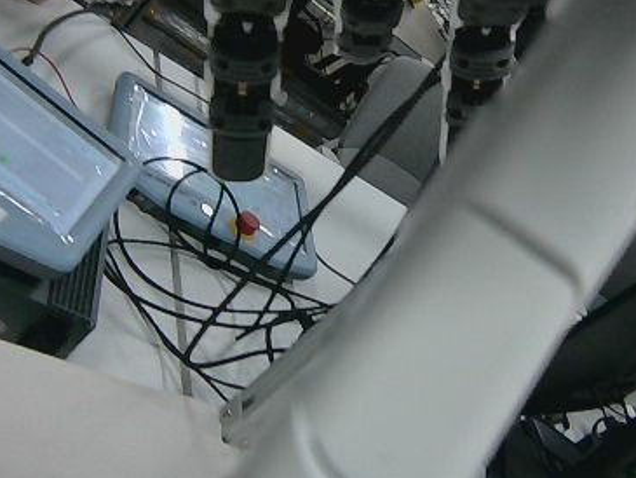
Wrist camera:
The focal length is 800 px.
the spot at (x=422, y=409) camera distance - 6.4 cm
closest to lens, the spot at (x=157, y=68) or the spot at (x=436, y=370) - the spot at (x=436, y=370)
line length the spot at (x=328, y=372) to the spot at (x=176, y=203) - 87.3 cm
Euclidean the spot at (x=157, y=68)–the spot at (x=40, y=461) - 68.4 cm
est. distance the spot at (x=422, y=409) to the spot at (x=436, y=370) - 0.3 cm
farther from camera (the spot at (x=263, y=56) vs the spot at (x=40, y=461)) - the spot at (x=40, y=461)
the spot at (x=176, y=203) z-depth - 92.5 cm
